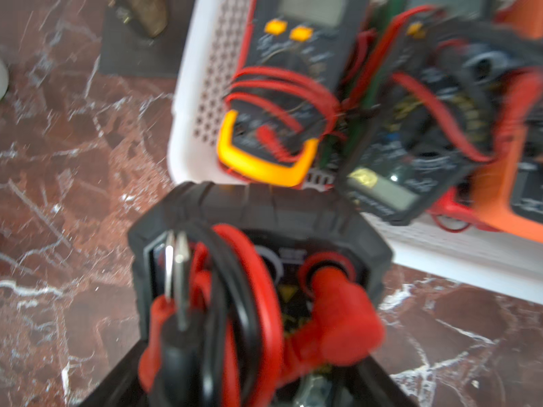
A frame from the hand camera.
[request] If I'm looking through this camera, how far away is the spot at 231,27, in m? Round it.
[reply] 0.21
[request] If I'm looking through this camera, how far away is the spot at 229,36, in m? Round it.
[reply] 0.21
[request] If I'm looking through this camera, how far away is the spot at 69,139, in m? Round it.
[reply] 0.29
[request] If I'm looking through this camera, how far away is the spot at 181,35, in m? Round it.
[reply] 0.29
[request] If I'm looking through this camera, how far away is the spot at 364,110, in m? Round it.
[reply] 0.19
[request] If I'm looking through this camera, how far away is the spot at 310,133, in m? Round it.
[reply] 0.15
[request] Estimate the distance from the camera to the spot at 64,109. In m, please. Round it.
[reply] 0.29
